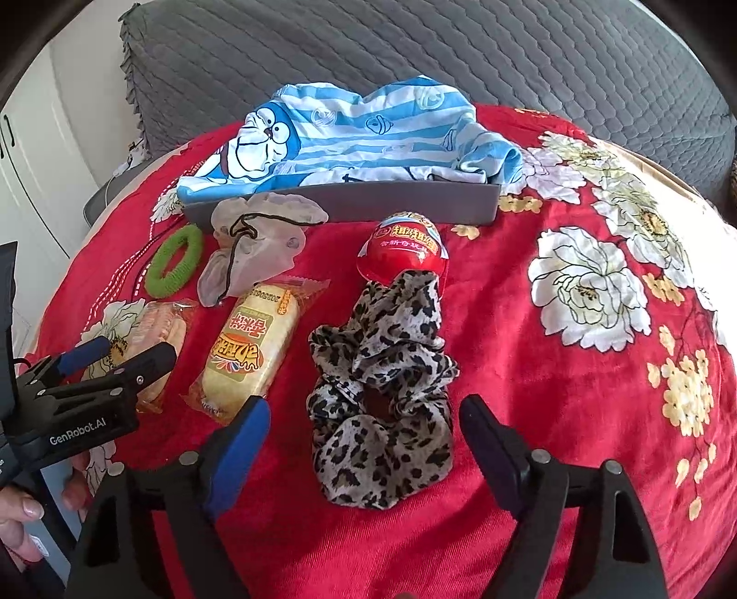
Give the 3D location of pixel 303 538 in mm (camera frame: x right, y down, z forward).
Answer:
(-27, 93, 94)

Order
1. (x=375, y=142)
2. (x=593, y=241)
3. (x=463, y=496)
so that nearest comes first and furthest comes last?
(x=463, y=496) < (x=593, y=241) < (x=375, y=142)

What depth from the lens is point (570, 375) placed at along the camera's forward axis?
4.79 inches

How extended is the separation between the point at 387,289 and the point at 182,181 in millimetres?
244

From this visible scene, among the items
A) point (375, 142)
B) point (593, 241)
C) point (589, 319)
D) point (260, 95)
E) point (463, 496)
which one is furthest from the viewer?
point (260, 95)

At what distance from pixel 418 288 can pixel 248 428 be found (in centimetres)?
8.3

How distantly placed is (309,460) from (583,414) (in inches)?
5.50

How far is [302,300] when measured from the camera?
163 mm

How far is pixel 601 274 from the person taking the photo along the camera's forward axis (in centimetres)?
14.7

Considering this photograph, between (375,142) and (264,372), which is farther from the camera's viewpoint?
(375,142)

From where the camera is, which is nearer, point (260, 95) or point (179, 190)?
point (179, 190)

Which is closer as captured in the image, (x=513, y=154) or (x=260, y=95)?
(x=513, y=154)

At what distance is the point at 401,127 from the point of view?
0.310 m

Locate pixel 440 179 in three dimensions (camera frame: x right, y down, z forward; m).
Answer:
(0.053, -0.102, 0.179)

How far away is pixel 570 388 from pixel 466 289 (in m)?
0.086

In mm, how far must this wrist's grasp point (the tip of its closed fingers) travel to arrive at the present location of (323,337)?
37

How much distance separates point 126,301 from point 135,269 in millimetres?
43

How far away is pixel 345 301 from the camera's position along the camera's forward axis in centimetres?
17.3

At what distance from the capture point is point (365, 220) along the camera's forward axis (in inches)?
8.65

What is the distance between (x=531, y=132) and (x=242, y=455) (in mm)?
474

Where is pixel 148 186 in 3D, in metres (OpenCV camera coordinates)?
(-0.368, -0.228, 0.328)

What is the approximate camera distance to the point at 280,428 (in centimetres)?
13.5

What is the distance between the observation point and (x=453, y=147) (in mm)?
266

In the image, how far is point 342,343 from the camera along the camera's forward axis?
0.134m

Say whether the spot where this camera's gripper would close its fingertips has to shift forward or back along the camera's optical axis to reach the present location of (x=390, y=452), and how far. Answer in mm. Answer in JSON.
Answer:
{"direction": "back", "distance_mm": 32}

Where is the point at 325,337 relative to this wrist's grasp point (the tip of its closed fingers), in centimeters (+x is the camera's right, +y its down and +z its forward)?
(-2.1, -2.9, 0.7)

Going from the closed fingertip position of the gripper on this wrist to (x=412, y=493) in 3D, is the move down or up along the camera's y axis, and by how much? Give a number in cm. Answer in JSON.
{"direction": "down", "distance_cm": 2.8}
